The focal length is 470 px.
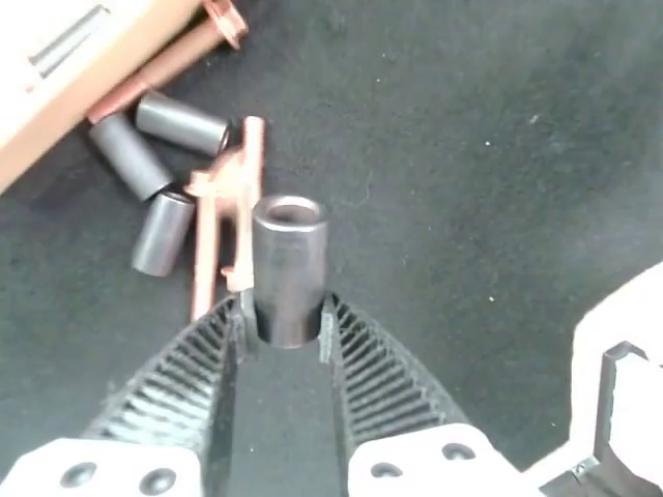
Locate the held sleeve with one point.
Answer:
[288,264]

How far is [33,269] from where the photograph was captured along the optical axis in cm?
21.0

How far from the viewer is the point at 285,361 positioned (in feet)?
0.728

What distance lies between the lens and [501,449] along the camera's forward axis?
23.4cm

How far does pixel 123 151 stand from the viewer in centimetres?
19.3

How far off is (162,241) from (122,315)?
0.047m

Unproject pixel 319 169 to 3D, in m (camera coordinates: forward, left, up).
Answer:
(0.206, 0.001, 0.032)

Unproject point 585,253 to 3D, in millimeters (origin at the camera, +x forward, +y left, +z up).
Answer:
(217, -121, -5)

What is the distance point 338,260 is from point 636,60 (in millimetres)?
155

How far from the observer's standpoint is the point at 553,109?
0.205 meters

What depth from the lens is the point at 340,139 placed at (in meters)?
0.204

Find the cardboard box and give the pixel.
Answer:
[57, 78]

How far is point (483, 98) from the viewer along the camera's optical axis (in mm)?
204

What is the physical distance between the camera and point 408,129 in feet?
0.672

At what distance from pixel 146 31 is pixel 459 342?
184mm

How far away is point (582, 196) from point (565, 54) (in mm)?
62
